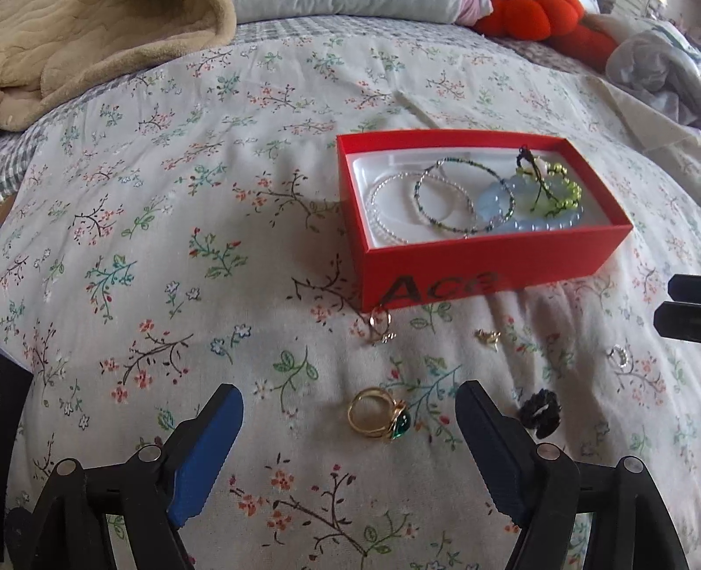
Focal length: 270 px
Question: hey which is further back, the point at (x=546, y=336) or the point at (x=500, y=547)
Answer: The point at (x=546, y=336)

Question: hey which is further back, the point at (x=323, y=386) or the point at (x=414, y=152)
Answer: The point at (x=414, y=152)

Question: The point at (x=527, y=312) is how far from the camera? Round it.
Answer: 0.18 m

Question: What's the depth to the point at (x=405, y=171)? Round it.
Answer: 0.19 m

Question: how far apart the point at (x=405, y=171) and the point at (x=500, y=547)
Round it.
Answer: 0.22 m

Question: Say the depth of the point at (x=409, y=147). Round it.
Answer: 0.19 m

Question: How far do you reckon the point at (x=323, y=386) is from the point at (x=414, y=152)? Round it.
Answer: 0.15 m

